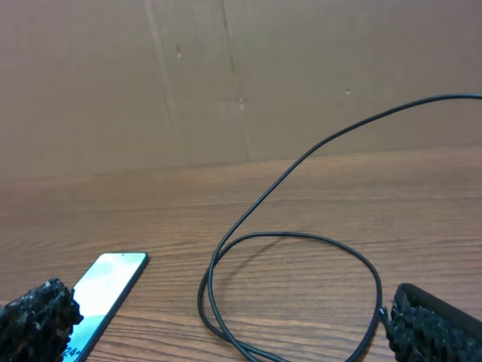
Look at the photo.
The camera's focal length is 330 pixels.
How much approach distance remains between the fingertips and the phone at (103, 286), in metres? 0.223
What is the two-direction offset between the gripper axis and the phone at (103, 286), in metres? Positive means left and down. 0.157, 0.202
